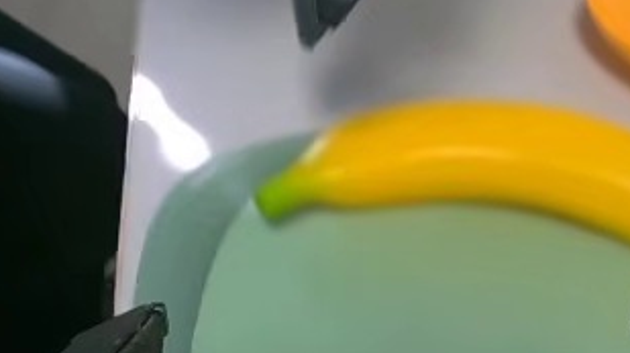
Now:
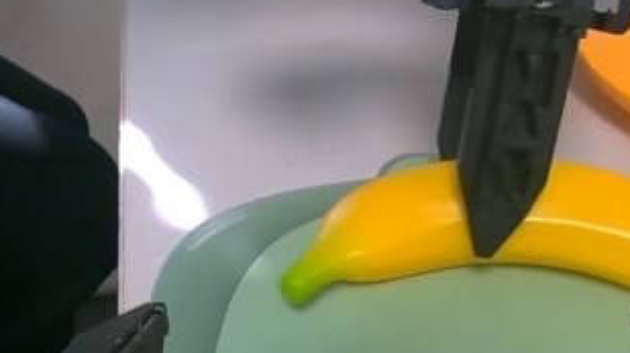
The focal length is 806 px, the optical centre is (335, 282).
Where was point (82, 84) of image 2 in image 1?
[112, 66]
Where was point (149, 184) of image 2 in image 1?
[156, 129]
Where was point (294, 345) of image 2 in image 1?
[283, 282]
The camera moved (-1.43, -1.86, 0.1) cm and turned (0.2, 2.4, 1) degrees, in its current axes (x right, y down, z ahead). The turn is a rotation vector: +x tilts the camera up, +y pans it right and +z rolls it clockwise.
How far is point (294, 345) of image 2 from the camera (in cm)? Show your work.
Match in image 1: (283, 282)
Lens distortion: small
With the camera's turn undone = (283, 282) rotated by (-0.2, -2.4, -1) degrees = (249, 286)
Shift in y = 286 − 345 = -59 px
Pixels from centre = 286 − 282 = 4 px
Depth = (focal length × move down − pixels from centre × move ahead) ÷ shift = (806 × (-1.86) − 4 × 0.1) ÷ (-59) = (-1499.16 − 0.4) ÷ (-59) = -1499.56 ÷ (-59) = 25.4 cm
